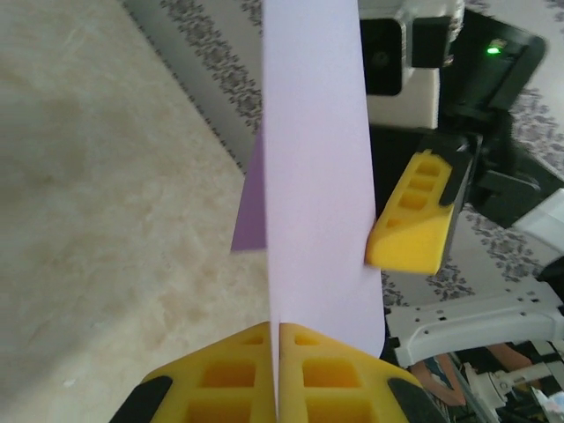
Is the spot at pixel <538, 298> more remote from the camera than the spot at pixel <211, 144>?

no

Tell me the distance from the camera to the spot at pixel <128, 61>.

about 22.6 in

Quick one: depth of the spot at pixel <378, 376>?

about 2.5 in

